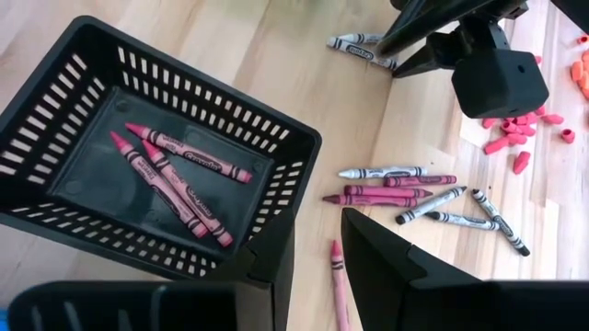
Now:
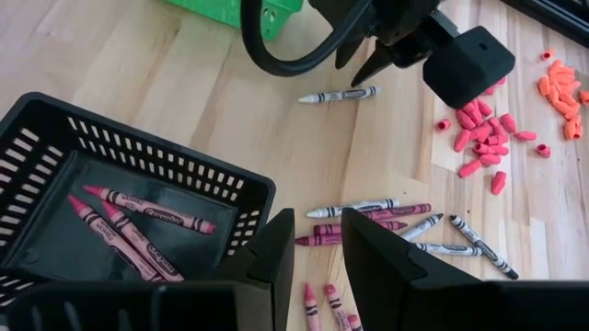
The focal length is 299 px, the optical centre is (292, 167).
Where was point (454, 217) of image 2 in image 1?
[476, 191]
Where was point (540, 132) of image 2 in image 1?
[567, 117]
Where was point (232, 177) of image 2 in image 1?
[278, 126]
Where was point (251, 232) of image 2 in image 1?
[293, 182]
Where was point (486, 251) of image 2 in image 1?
[503, 226]
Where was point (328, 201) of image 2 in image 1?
[359, 163]
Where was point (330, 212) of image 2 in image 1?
[362, 174]
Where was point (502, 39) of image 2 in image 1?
[542, 22]
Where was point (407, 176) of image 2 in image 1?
[435, 147]
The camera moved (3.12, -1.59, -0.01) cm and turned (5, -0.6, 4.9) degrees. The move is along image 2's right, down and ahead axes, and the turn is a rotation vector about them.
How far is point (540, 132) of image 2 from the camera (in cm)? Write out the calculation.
In image 1: (567, 117)
Lens distortion: small
Corrected for the turn = (567, 117) rotated by (-5, 0.6, -4.9) degrees = (565, 120)
Shift in x = 565 − 540 = 25 px
Pixels from centre = 565 − 292 = 273 px
Depth = (focal length × move right − pixels from centre × move ahead) / shift = (299 × 3.12 − 273 × (-0.01)) / 25 = (932.88 − (-2.73)) / 25 = 935.61 / 25 = 37.4 cm
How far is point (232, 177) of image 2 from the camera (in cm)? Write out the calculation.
In image 1: (278, 126)
Lens distortion: small
Corrected for the turn = (278, 126) rotated by (-5, 0.6, -4.9) degrees = (279, 154)
Shift in x = 279 − 232 = 47 px
Pixels from centre = 279 − 292 = -13 px
Depth = (focal length × move right − pixels from centre × move ahead) / shift = (299 × 3.12 − (-13) × (-0.01)) / 47 = (932.88 − 0.13) / 47 = 932.75 / 47 = 19.8 cm
